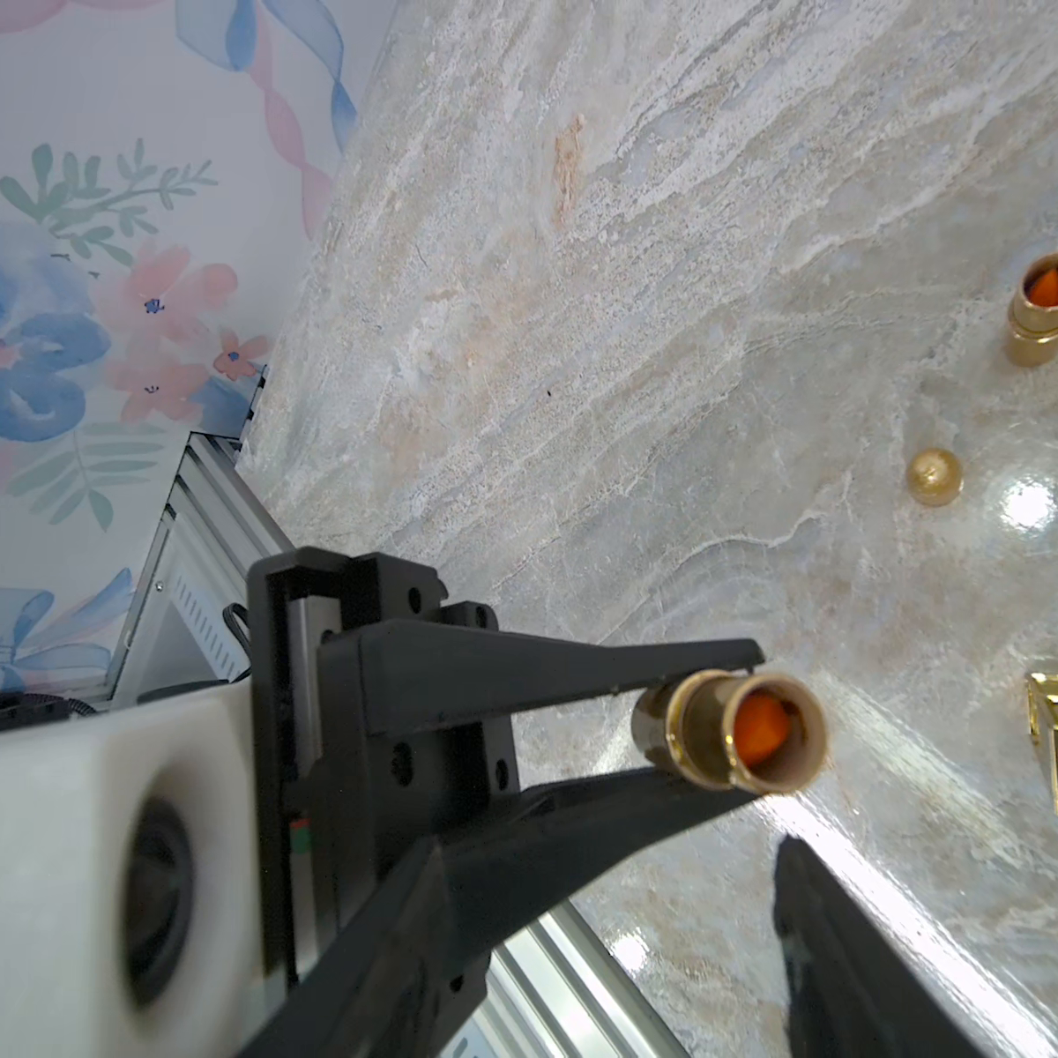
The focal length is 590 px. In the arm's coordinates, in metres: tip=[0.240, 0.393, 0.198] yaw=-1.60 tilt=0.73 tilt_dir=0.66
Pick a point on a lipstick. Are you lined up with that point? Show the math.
Lipstick: pixel (732, 737)
Going straight down, the gripper lands at: (659, 835)
Error right in the picture ~ 0.019 m
Error up in the picture ~ 0.022 m
Picture right, in the arm's axes = (cos(yaw), sin(yaw)) = (cos(-1.60), sin(-1.60)) = (-0.029, -1.000)
Picture up, in the arm's axes = (-sin(yaw), cos(yaw)) = (1.000, -0.029)
Move = error right * picture right + error up * picture up = 0.019 * (-0.029, -1.000) + 0.022 * (1.000, -0.029) = (0.021, -0.020) m
Goal = tip + move = (0.240, 0.393) + (0.021, -0.020) = (0.261, 0.373) m
Distance to move = sqrt(0.021**2 + (-0.020)**2) = 0.029 m
Lined up (within 0.02 m)? 0.029 >= 0.02, so no
